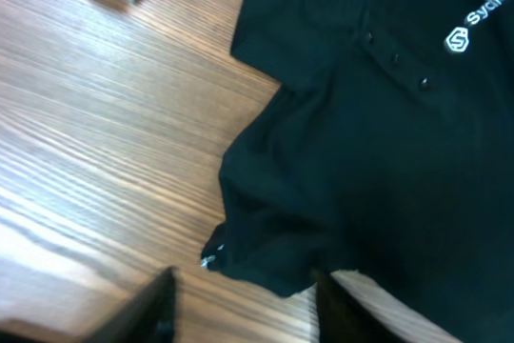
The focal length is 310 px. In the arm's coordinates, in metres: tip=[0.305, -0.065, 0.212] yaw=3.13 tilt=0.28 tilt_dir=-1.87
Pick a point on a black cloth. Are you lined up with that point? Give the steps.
Black cloth: at (385, 171)
Going straight down, the gripper lands at: (228, 165)
Gap right in the picture ≈ 0.167 m
Gap up in the picture ≈ -0.008 m
Picture right, in the arm's axes = (cos(yaw), sin(yaw)) = (cos(3.13), sin(3.13)) = (-1.000, 0.012)
Picture up, in the arm's axes = (-sin(yaw), cos(yaw)) = (-0.012, -1.000)
Move = gap right * picture right + gap up * picture up = 0.167 * (-1.000, 0.012) + (-0.008) * (-0.012, -1.000) = (-0.167, 0.010) m
Target = tip + move = (0.305, -0.065) + (-0.167, 0.010) = (0.138, -0.055) m
Length of the move = sqrt((-0.167)^2 + 0.010^2) = 0.167 m
Lined up (within 0.02 m)? 0.167 >= 0.02, so no
